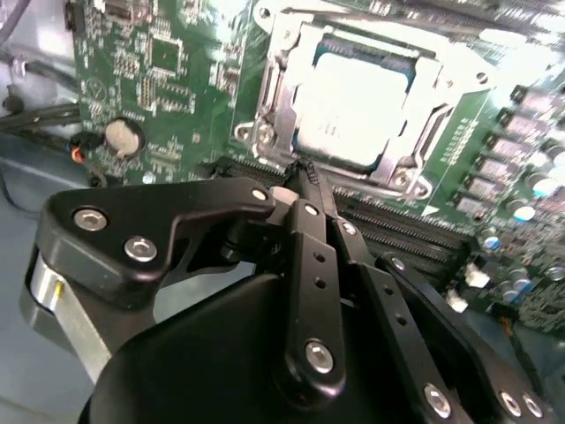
> Is point [466, 269] at a shallower depth than point [458, 103]?
no
> What is the depth value of point [124, 225], in centimetres? Just the number.
7.6
> Find out if point [96, 283] is farther than 4 cm from the camera
yes
